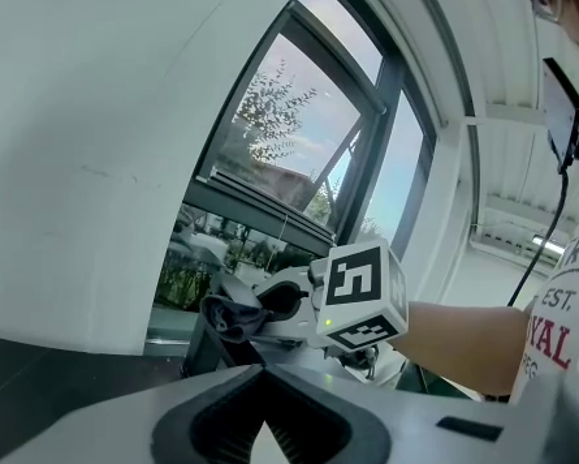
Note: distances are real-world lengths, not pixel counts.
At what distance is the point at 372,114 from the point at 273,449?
4.532 feet

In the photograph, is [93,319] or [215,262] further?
[215,262]

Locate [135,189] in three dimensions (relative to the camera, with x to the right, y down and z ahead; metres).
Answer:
(-0.209, -0.068, 0.228)

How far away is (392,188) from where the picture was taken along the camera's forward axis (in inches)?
54.08

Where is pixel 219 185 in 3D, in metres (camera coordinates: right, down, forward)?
(-0.208, -0.145, 0.573)

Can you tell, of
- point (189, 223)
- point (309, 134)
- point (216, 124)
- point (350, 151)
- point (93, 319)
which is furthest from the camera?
point (350, 151)

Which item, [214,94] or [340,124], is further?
[340,124]

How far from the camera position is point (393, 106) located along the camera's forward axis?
1.044 m

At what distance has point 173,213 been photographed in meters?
0.267

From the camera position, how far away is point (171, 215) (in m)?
0.265

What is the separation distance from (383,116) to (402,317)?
4.039 feet

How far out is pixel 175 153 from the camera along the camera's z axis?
0.837ft

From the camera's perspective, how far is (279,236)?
2.492ft

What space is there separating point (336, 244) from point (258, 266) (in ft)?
1.346

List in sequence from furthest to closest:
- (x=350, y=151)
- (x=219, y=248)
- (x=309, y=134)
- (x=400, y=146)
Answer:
(x=400, y=146) > (x=350, y=151) > (x=309, y=134) > (x=219, y=248)

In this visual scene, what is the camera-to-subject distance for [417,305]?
20.4 centimetres

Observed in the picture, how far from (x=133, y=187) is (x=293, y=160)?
64.7 cm

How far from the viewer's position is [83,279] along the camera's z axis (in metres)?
0.187

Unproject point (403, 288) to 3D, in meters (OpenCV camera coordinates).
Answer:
(0.110, 0.050, 0.171)

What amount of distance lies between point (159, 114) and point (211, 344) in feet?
1.130

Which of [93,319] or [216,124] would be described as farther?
[216,124]

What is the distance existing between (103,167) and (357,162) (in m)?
1.052

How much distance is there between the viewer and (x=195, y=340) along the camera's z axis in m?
0.243
